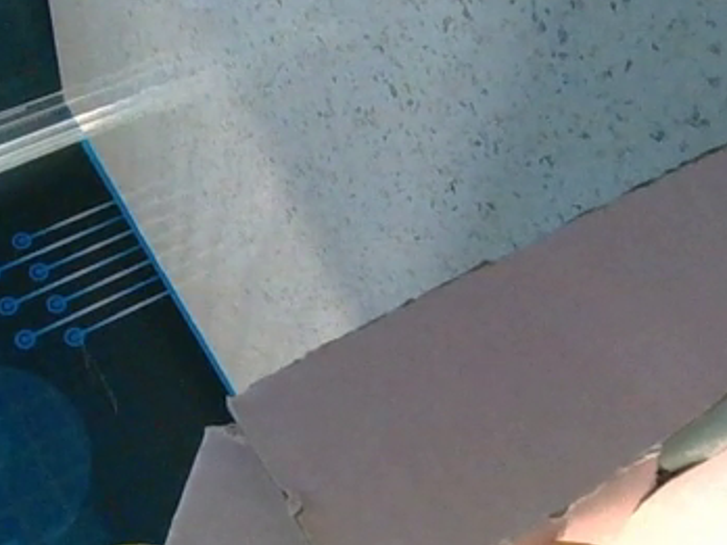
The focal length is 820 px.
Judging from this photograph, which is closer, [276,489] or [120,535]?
[276,489]

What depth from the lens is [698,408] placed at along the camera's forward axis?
94mm

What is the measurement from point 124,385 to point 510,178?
57.3cm

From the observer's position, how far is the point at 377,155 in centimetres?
31.1

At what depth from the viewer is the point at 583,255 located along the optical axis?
0.353ft

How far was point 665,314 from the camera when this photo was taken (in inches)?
4.02

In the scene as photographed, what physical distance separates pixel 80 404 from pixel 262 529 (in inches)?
27.06

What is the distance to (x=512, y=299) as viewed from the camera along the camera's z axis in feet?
0.34

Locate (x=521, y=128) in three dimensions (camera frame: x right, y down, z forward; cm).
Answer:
(4.5, -4.1, 23.4)

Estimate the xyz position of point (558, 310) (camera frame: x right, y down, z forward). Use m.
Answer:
(0.024, 0.005, 0.102)

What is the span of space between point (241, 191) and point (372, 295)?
126mm

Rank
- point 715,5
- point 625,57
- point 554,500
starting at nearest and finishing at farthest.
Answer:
point 554,500
point 715,5
point 625,57

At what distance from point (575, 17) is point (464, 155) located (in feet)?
0.23

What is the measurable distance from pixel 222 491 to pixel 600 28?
0.15m

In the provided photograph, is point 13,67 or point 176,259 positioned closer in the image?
point 176,259

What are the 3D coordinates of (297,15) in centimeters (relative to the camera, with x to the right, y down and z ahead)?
(-2.6, -9.9, 31.6)

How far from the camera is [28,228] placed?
77.7cm

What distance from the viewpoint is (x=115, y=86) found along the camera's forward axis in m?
0.59

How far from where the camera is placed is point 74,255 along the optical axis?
0.78 meters

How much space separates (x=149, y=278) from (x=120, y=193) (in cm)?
9.3

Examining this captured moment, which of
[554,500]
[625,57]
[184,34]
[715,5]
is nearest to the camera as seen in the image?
[554,500]

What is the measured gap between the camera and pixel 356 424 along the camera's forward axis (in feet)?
0.30

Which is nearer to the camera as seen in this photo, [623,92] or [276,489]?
[276,489]
